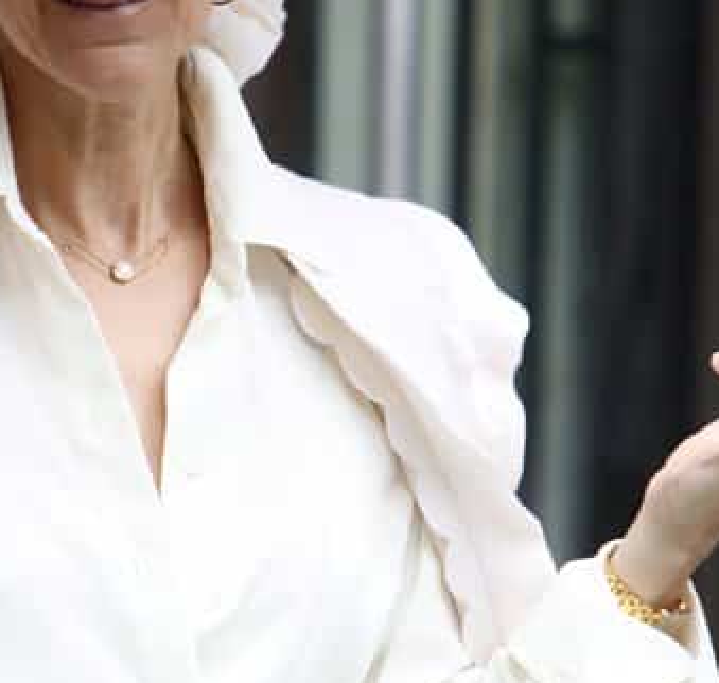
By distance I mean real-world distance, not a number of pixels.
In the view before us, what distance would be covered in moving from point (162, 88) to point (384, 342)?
0.30 metres

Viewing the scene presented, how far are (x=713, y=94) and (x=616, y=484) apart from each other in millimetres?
575

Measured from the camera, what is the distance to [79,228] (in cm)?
670

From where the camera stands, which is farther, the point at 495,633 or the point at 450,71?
the point at 450,71

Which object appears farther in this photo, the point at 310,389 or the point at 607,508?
the point at 607,508

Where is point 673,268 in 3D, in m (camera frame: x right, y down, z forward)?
(0.43, -0.10, 10.88)

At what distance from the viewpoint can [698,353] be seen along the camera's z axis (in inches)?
425

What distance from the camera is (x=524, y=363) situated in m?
11.0

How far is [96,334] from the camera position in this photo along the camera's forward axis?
255 inches

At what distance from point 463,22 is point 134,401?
429 cm

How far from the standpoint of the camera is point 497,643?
267 inches

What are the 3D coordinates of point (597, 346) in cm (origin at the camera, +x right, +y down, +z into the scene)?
(33, 1, 1096)

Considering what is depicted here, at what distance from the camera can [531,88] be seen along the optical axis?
10932mm

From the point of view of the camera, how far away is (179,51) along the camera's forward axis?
21.5 ft

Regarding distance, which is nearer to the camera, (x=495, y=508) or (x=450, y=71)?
(x=495, y=508)

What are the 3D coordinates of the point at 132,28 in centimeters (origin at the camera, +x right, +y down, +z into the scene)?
(-19, -26, 641)

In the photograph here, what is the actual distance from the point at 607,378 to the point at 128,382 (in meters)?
4.38

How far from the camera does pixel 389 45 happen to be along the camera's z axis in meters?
10.3

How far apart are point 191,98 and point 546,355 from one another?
4.25 metres

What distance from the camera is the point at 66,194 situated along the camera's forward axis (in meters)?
6.69

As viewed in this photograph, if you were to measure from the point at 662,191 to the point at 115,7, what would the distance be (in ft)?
14.8
